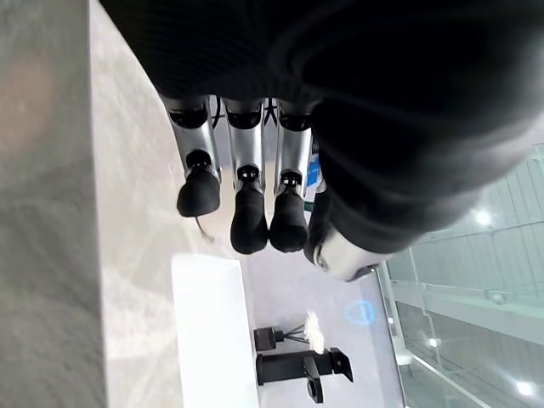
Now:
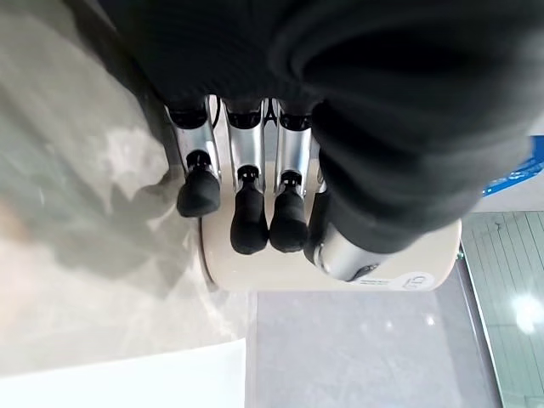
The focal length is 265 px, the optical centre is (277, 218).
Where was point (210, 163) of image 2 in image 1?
on the gripper
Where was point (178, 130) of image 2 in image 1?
on the gripper
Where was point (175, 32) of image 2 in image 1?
on the gripper
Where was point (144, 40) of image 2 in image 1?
on the gripper
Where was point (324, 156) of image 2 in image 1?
on the gripper
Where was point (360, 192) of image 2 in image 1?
on the gripper
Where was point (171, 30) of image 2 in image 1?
on the gripper
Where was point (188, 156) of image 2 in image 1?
on the gripper
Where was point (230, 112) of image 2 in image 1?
on the gripper
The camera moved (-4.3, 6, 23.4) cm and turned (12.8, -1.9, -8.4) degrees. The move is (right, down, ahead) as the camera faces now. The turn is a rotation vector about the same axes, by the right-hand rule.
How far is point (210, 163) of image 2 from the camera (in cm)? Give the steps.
Match in image 1: it moves with the camera, so can't triangulate
Depth by eye ≈ 12.9 cm
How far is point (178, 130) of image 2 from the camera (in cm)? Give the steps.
Match in image 1: it moves with the camera, so can't triangulate
Depth by eye ≈ 12.0 cm
